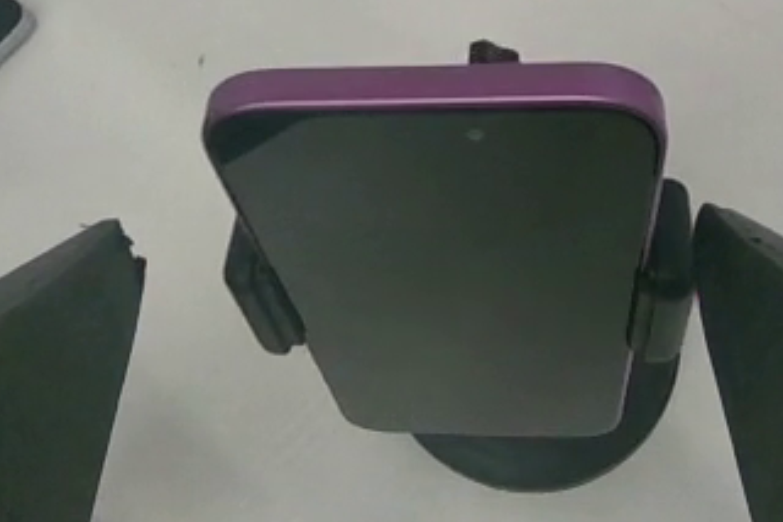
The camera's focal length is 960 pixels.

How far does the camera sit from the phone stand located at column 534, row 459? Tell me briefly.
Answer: Roughly 13.0 inches from the viewpoint.
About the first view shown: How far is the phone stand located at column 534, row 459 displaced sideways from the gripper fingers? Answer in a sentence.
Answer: It comes to 1.6 inches to the right.
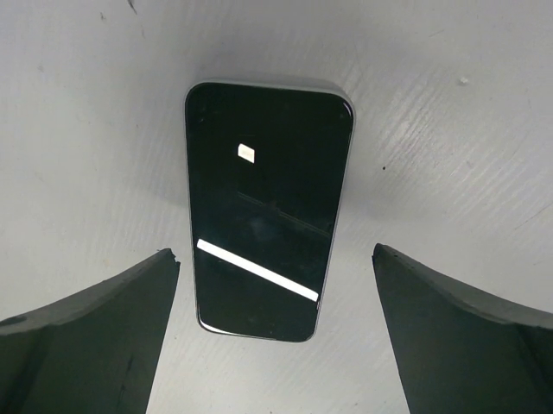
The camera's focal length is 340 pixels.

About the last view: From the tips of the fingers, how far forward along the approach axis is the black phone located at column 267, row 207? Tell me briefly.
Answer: Something like 0.9 inches.
